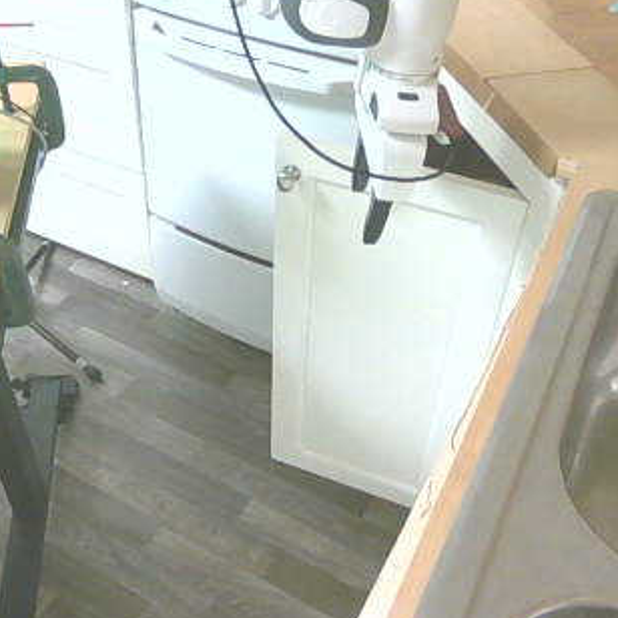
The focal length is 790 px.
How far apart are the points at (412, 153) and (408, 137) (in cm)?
1.7
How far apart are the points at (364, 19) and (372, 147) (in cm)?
15.9
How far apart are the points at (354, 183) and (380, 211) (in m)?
0.102
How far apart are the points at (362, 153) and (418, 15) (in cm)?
23.7
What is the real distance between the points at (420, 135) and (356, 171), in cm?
18.5
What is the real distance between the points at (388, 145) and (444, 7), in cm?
14.5
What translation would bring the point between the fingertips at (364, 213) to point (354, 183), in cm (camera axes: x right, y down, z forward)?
-1.1, -3.8, 2.1
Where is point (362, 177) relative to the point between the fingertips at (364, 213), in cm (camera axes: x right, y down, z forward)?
-0.1, -4.5, 1.6
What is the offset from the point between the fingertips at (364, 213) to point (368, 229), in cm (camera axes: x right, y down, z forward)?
0.1, 1.9, -4.8
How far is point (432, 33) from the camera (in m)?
0.779
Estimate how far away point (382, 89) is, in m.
0.807
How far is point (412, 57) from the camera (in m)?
0.796
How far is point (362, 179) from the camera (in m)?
0.991
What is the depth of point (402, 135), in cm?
80.4
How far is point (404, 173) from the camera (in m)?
0.815
